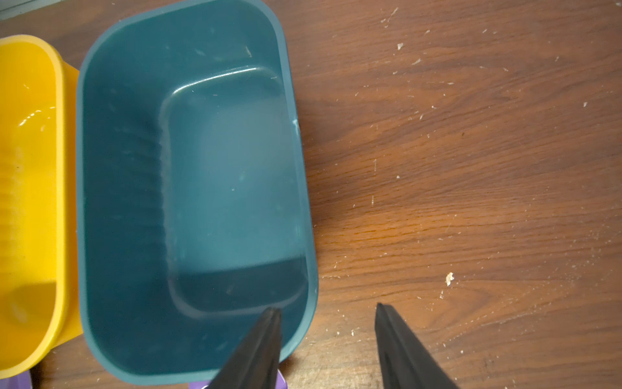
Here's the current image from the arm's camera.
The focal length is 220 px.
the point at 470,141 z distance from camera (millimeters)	197
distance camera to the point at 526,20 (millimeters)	204
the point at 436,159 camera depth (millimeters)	198
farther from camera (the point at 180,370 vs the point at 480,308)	point at 480,308
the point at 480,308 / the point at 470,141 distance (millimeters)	133
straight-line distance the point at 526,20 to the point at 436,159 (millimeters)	152
